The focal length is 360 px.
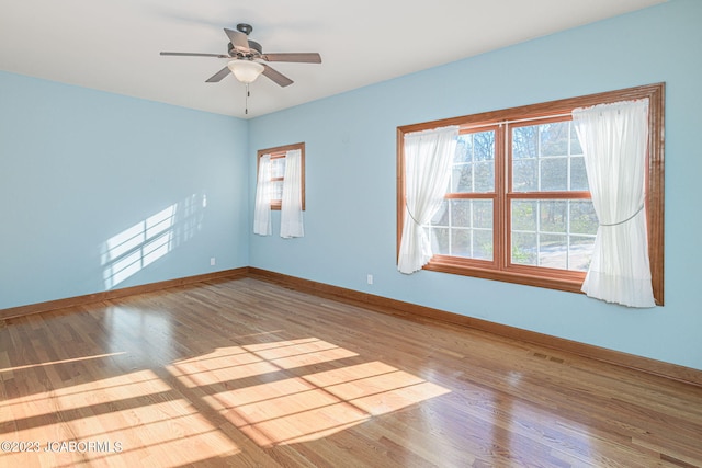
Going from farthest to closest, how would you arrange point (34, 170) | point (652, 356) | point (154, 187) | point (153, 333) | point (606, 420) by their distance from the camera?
point (154, 187) > point (34, 170) > point (153, 333) > point (652, 356) > point (606, 420)

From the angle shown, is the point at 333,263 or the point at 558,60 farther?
the point at 333,263

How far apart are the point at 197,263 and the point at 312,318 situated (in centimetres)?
283

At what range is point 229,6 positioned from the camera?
2.79 meters

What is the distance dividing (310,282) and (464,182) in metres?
2.83

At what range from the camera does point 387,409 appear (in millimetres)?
2350

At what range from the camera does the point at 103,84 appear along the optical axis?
4602 mm

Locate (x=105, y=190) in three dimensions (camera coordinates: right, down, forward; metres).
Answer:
(-3.39, -0.61, 4.97)

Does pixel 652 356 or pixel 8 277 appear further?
pixel 8 277

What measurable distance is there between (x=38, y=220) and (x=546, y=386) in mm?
5703

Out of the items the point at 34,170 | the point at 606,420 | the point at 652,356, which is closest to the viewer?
the point at 606,420

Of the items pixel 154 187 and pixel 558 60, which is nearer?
pixel 558 60

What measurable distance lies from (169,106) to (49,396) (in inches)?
173

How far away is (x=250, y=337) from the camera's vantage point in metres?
3.63

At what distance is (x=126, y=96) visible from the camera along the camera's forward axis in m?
5.08

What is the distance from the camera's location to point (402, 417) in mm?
2262

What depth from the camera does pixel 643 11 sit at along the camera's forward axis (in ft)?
9.18

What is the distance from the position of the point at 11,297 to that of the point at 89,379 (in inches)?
99.1

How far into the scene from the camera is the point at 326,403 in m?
2.43

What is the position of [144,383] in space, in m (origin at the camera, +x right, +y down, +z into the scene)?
(-1.56, 1.12, 2.70)

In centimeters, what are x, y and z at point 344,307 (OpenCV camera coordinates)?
(-8, 94, 461)

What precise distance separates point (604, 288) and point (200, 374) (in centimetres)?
334

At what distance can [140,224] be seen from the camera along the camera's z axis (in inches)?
209
